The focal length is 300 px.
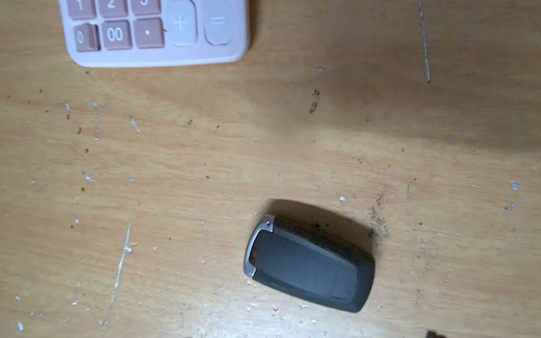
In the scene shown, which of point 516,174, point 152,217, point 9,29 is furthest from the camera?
point 9,29

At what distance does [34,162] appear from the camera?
0.739 ft

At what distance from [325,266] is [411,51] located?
12.1 centimetres

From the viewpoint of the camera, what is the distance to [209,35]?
178 millimetres

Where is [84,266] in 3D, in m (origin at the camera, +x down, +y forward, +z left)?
(0.066, 0.220, 0.133)

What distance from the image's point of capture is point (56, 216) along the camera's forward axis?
22.3cm

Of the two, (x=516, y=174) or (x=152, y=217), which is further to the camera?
(x=152, y=217)

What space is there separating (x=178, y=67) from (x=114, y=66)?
0.039 m

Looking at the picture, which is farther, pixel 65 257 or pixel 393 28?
pixel 65 257

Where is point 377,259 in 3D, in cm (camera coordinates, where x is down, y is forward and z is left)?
(5.0, 17.1, -6.5)

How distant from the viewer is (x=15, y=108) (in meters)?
0.227

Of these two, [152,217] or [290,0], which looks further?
[152,217]

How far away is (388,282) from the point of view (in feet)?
0.558

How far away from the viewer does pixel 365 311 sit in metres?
0.174

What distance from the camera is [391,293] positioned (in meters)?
0.170

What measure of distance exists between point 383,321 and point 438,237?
2.27 inches

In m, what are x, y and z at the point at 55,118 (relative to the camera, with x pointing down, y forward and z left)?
(-0.032, 0.220, 0.149)

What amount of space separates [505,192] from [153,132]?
214 millimetres

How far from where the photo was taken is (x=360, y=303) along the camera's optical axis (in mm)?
159

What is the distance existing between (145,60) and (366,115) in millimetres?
137

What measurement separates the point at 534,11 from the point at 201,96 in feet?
0.619

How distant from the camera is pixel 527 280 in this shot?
0.152 metres

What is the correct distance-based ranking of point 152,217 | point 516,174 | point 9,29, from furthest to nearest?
point 9,29
point 152,217
point 516,174
